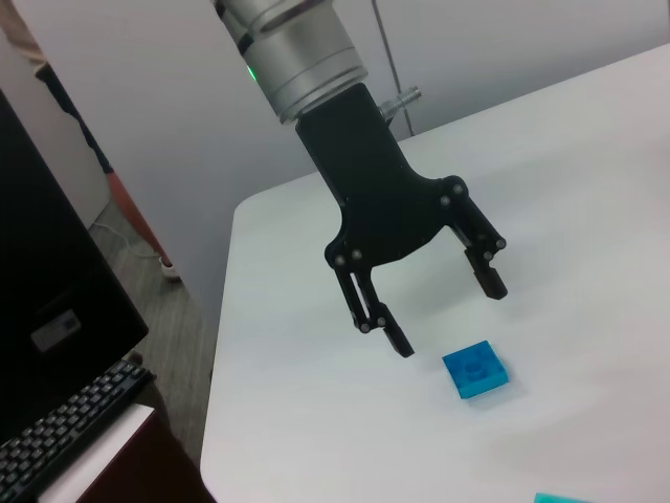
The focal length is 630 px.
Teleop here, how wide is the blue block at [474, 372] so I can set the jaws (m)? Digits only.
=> 0.031
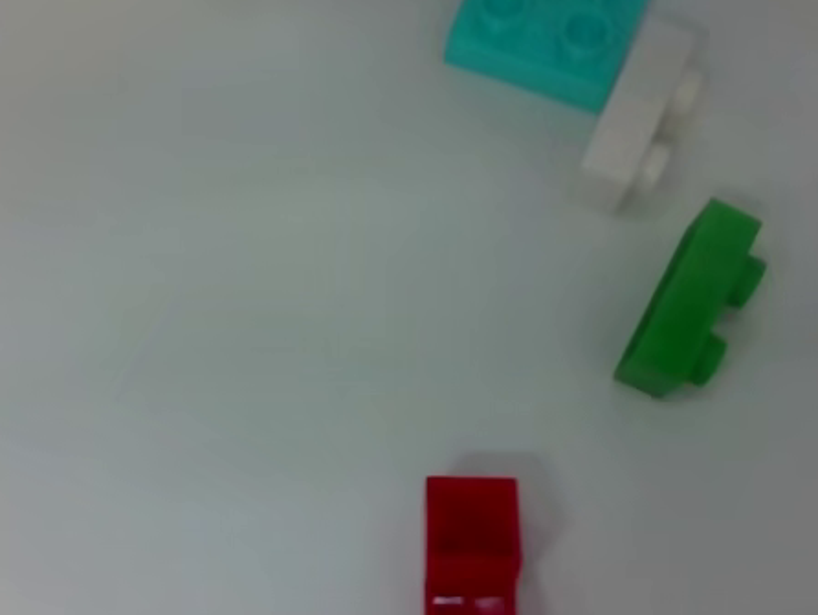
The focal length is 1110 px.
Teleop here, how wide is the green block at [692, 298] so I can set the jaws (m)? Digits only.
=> 0.012
